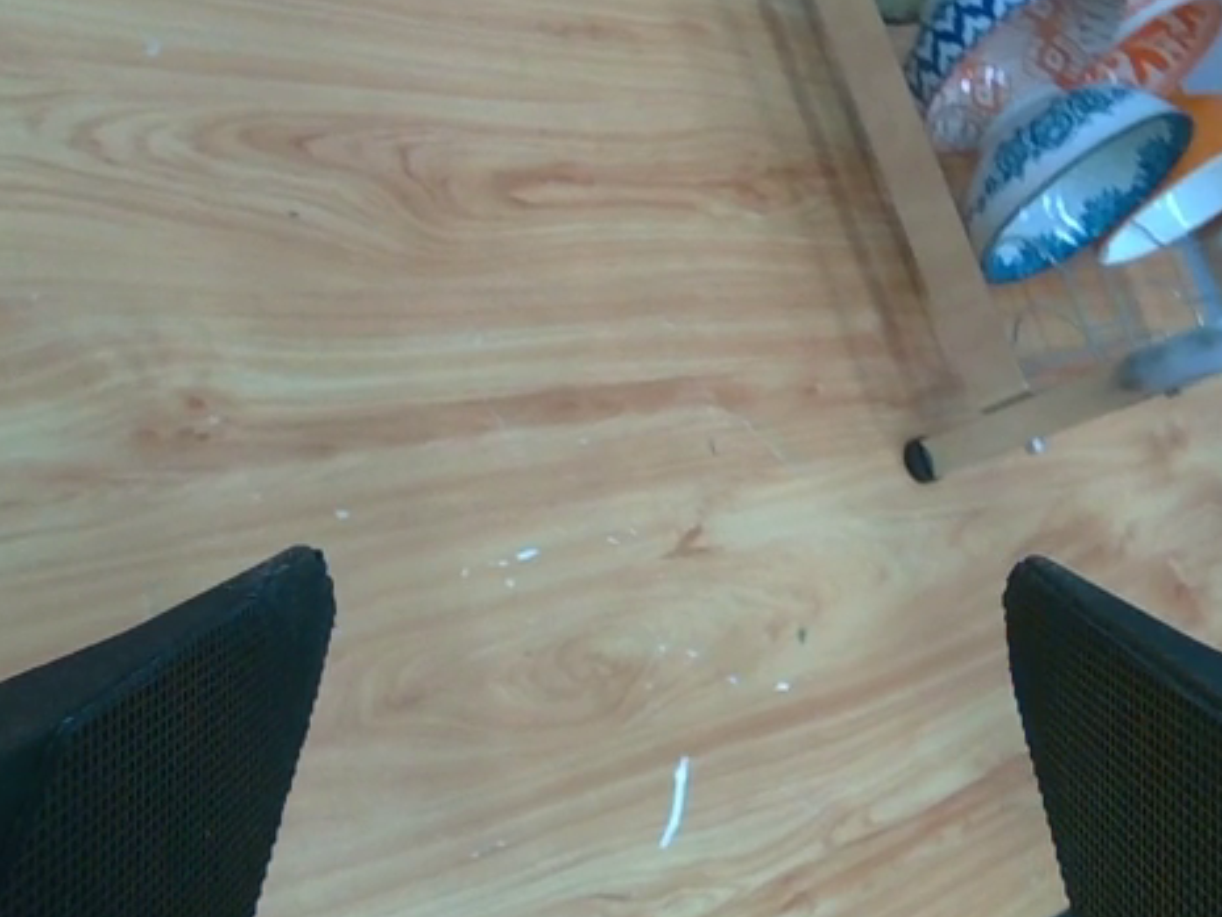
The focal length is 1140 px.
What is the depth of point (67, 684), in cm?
9.5
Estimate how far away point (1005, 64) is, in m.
0.529
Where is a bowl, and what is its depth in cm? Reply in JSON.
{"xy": [1060, 151], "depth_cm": 49.8}
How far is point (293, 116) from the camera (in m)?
0.412
